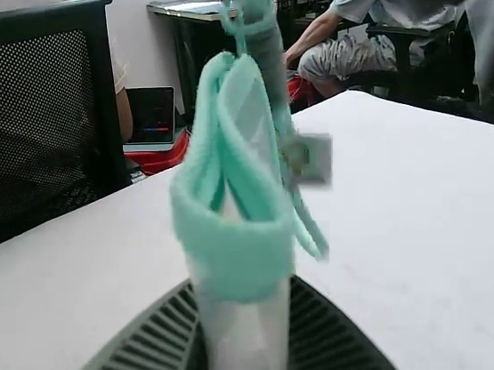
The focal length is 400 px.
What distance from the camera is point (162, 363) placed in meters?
0.094

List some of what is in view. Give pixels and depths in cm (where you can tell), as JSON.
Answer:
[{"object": "pouch", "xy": [241, 209], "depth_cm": 9.8}, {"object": "black chair", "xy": [36, 113]}]

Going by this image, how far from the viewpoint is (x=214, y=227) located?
0.270ft

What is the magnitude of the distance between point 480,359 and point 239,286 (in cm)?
25.5

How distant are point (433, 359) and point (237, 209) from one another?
0.240 metres

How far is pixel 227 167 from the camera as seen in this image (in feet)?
0.327

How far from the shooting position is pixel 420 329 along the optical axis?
0.943ft

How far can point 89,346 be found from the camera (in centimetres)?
30.0

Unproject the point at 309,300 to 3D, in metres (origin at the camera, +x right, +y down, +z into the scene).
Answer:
(0.017, 0.032, 0.110)

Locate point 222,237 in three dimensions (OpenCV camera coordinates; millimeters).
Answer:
(-5, 11, 82)

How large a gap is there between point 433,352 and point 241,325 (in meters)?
0.233

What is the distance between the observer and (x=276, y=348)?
0.100m

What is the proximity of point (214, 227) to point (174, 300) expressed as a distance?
0.039 meters

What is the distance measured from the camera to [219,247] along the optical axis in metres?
0.084

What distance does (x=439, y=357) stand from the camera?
0.881ft
